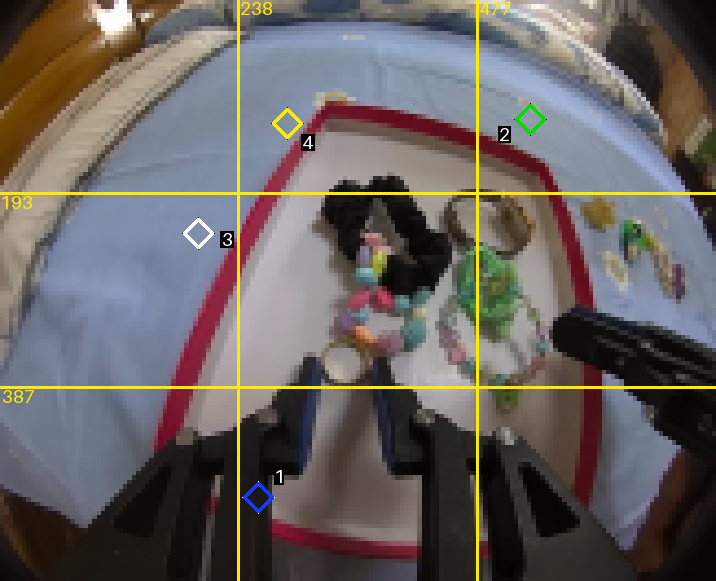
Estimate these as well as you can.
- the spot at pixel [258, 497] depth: 0.046 m
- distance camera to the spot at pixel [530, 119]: 0.262 m
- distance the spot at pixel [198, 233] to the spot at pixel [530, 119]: 0.423 m
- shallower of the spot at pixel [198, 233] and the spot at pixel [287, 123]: The spot at pixel [198, 233]
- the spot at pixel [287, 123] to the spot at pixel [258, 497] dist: 0.272 m
